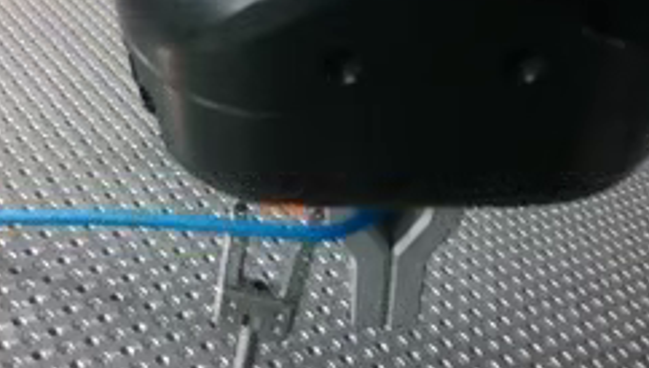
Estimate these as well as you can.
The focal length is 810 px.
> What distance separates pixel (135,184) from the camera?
About 58.5 centimetres.
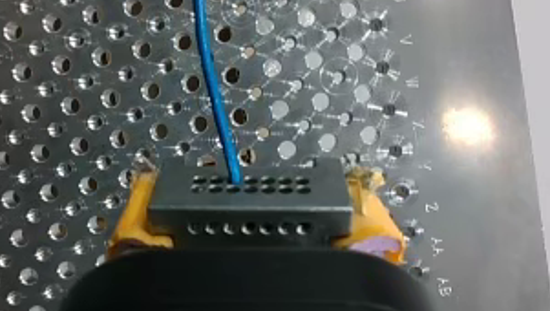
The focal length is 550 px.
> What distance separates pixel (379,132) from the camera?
About 26.4 centimetres.
